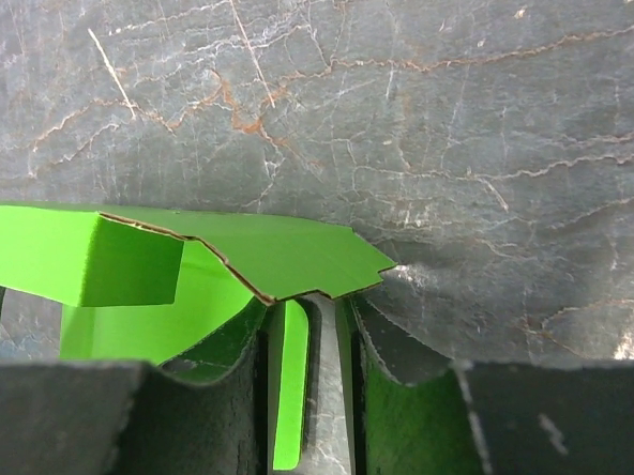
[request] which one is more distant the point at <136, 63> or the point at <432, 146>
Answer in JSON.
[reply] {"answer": "point at <136, 63>"}
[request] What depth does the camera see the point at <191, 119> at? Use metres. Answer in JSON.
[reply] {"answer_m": 0.193}
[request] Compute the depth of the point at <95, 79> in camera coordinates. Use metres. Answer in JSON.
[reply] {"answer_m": 0.231}
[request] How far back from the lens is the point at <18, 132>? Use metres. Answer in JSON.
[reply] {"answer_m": 0.276}
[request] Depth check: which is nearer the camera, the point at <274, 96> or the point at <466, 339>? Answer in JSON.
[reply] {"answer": "point at <466, 339>"}
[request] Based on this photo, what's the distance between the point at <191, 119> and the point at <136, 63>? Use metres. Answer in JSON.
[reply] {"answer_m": 0.052}
